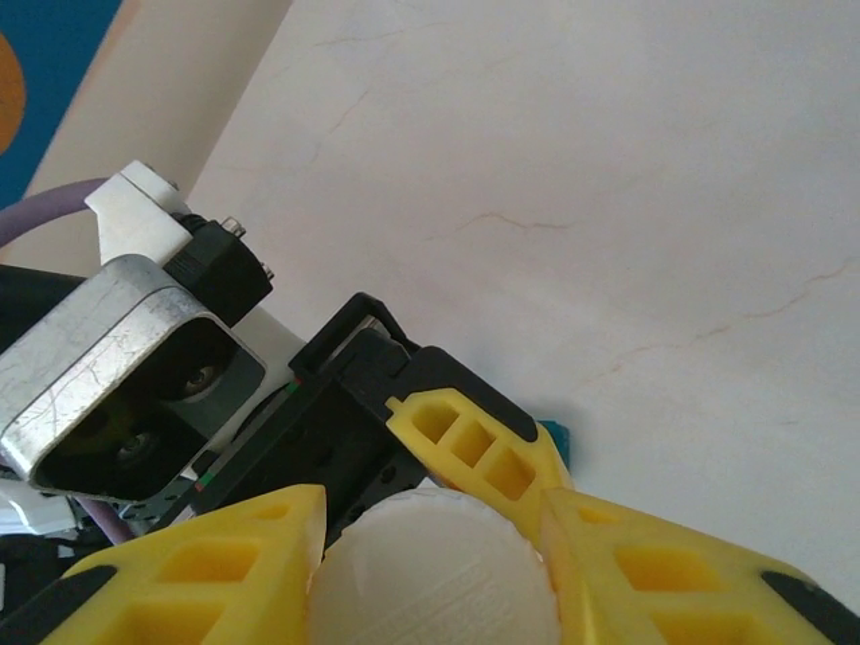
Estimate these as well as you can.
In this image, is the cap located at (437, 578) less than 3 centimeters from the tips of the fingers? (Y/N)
Y
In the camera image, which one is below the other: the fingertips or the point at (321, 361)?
the fingertips
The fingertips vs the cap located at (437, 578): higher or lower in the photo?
higher
